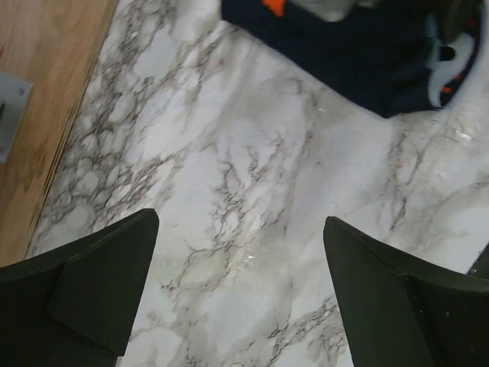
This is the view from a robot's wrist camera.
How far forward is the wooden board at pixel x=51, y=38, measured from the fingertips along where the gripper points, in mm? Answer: 273
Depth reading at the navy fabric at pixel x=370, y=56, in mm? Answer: 254
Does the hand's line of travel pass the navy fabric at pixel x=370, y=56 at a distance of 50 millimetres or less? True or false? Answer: False.
